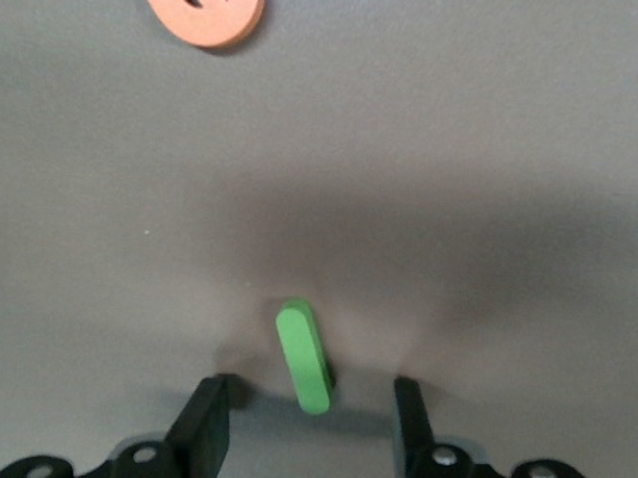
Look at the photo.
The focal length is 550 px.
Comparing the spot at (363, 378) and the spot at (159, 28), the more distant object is the spot at (363, 378).
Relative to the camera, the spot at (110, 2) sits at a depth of 13.5 centimeters.
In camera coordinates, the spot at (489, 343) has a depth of 15.1 centimeters.
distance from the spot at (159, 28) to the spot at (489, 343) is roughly 12.1 centimeters
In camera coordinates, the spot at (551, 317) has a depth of 14.6 centimeters.
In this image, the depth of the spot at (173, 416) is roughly 16.7 centimeters.
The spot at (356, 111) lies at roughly 13.6 centimeters from the camera.
